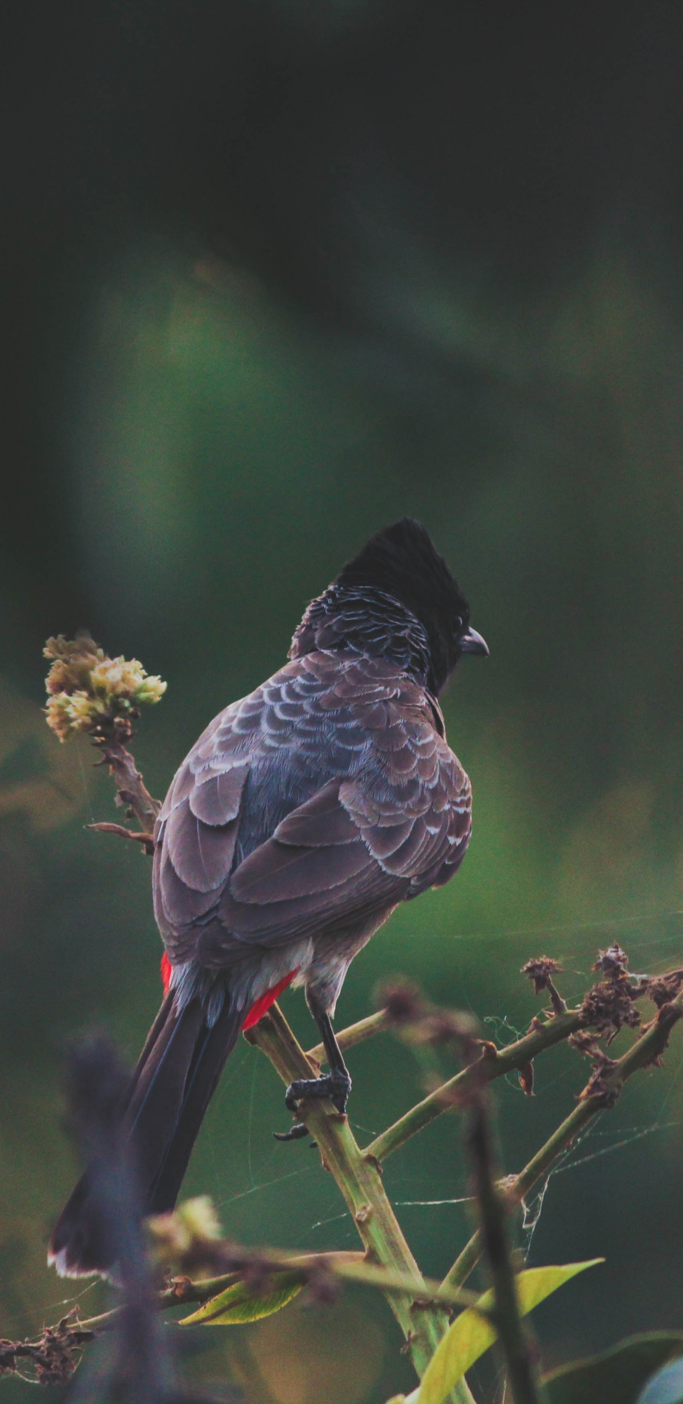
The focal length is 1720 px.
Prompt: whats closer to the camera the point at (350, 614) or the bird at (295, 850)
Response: The bird at (295, 850)

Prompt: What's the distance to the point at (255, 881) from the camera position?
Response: 36.3 centimeters

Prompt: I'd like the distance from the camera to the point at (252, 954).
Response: 34.5 centimeters

